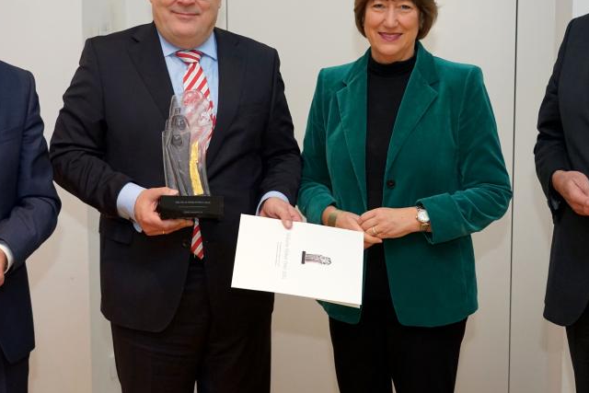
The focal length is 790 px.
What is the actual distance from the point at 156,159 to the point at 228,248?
0.33m

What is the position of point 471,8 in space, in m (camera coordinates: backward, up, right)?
(-3.63, 0.86, 0.82)

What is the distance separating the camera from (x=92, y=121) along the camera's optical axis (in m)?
2.25

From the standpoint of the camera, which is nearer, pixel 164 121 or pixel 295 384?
pixel 164 121

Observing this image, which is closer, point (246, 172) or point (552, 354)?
point (246, 172)

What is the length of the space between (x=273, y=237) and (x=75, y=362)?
5.89 feet

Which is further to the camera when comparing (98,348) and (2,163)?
(98,348)

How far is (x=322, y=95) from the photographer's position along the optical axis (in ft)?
8.22

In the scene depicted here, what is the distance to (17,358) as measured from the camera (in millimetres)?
2197

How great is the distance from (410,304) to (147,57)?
104 centimetres

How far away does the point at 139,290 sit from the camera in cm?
224

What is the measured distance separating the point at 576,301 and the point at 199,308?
3.39 feet

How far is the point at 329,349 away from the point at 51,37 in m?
1.98

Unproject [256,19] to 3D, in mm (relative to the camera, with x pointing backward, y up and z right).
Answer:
(-3797, 856, -185)

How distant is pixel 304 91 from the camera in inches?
151

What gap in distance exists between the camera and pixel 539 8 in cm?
357

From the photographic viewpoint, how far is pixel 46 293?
11.5 ft

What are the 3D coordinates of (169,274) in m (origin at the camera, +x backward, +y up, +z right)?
(-2.23, -0.22, -0.35)

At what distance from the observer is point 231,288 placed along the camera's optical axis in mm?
2283

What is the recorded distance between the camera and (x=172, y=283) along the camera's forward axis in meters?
2.22

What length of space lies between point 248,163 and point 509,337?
2.04 m
